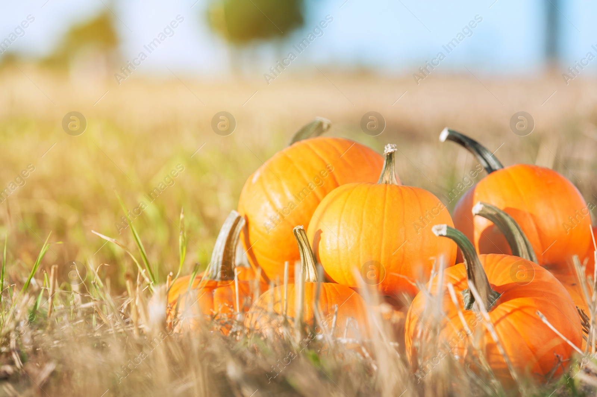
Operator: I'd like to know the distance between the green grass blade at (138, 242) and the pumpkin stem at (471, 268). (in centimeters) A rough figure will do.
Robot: 40 cm.
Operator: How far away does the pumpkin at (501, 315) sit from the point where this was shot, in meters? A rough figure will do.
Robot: 0.64 m.
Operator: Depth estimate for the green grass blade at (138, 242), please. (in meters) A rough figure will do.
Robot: 0.78 m.
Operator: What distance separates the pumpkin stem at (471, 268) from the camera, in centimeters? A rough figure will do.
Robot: 65 cm.
